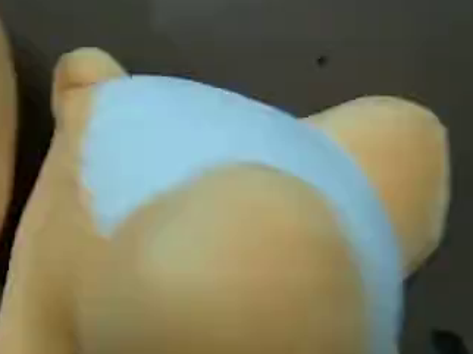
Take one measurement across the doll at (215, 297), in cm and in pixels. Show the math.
Real size ≈ 10.7 cm
Endpoints: (10, 264), (398, 327)
Size in pixels = sqrt((398 - 10)^2 + (327 - 264)^2) = 393 px
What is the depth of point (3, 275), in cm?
16.4
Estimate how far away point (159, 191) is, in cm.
13.1
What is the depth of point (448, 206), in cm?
22.7
